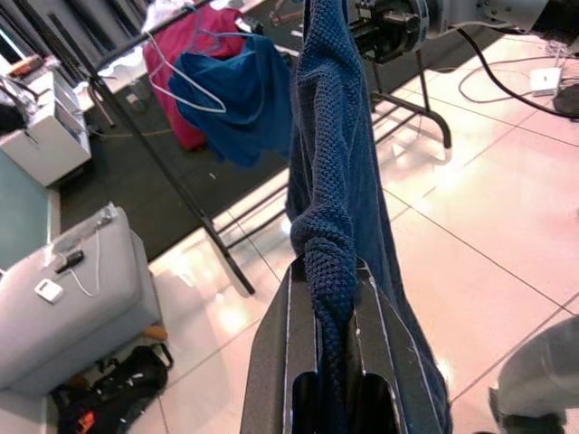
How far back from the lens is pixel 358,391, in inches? 2.6 in
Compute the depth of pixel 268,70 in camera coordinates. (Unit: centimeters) 108.4 cm
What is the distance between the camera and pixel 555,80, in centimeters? 145.8 cm
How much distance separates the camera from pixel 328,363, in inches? 2.8 in
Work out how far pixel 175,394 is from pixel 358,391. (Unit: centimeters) 126.6 cm
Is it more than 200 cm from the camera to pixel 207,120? no
